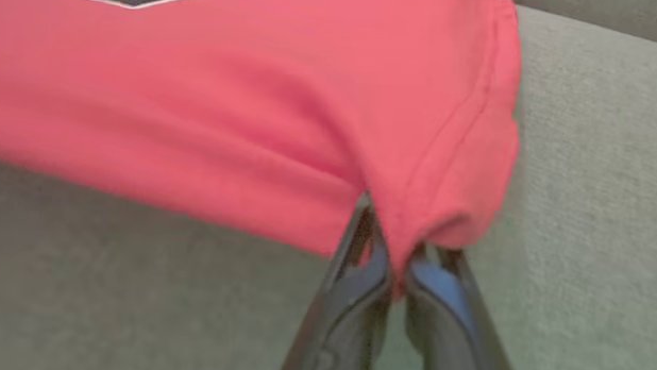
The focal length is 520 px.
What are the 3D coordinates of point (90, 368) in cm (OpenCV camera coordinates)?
(-7.5, 5.8, 17.9)

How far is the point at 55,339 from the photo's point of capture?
18.4cm

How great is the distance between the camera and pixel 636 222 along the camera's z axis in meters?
0.207

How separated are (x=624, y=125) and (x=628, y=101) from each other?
21mm

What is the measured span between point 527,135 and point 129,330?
0.588ft

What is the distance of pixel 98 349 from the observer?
0.182 m

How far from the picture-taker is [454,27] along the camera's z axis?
0.237 metres

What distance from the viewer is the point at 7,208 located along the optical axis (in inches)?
8.33

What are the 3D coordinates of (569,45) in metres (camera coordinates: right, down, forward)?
(0.137, -0.080, 0.281)

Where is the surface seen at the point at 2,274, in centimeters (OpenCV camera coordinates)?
(-11.3, 3.1, 19.8)

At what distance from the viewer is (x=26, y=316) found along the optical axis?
0.189 m

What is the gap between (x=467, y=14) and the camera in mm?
257

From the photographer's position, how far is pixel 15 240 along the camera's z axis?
20.4 centimetres

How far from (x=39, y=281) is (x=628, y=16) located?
41.3 centimetres

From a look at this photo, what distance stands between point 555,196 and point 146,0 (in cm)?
19.3

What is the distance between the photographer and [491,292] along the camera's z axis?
0.621 feet
